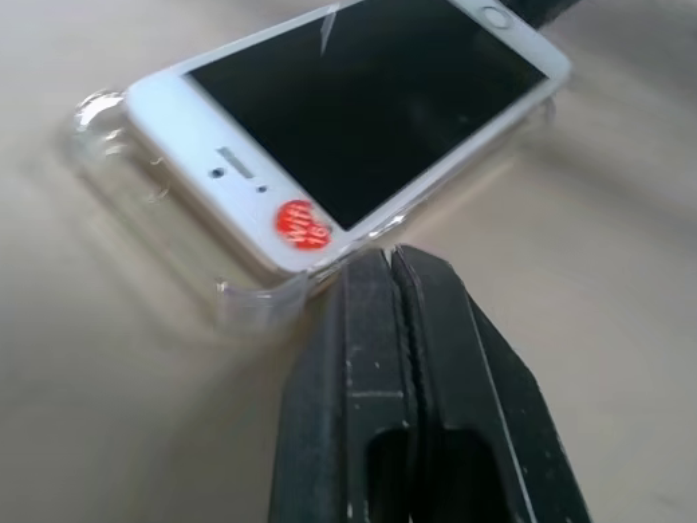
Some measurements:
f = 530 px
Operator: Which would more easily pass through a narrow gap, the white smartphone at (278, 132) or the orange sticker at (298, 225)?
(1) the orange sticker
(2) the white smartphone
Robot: 1
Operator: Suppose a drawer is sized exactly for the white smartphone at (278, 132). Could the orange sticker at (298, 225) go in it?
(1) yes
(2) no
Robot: 1
